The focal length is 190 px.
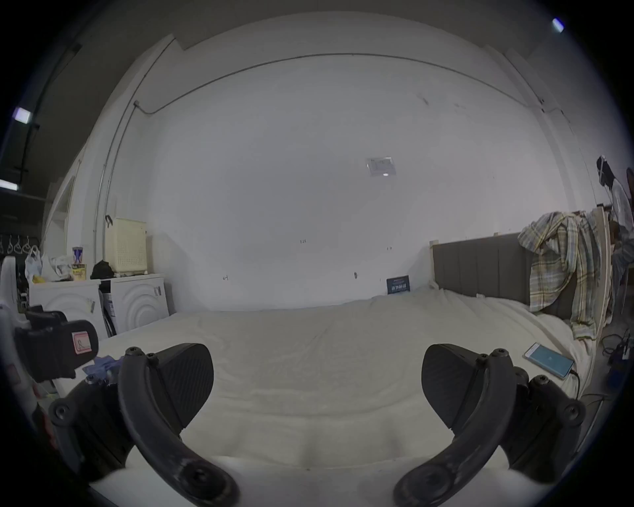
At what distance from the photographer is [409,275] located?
1.268m

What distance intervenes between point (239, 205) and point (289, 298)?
2.635ft

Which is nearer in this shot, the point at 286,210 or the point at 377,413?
the point at 377,413

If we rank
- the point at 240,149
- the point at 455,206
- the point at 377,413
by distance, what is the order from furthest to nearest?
the point at 240,149
the point at 455,206
the point at 377,413

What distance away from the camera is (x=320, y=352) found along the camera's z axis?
572mm

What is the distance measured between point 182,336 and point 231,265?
715 mm

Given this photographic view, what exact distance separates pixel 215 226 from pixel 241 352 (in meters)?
1.101

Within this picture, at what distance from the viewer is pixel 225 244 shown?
4.423ft

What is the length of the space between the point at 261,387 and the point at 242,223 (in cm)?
119.1

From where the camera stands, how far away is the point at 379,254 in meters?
1.286

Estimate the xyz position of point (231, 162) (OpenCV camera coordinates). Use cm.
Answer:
(-72.3, -77.7, 136.5)

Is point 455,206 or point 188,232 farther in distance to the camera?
point 188,232

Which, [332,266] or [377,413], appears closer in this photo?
[377,413]

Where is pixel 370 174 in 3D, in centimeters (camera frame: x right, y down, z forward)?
(40.5, -59.8, 130.1)

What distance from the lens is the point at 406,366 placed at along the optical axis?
0.408m

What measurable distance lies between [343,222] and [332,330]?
783 mm

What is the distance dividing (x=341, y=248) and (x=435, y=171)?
3.443 feet

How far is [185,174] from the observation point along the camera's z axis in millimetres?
1391

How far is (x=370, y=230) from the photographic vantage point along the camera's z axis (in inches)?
50.94

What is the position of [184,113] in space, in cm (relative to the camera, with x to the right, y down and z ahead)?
(-156.1, -165.7, 142.0)

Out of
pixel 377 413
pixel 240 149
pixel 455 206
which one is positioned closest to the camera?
pixel 377 413

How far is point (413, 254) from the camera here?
4.171 feet

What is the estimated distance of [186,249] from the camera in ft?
4.493
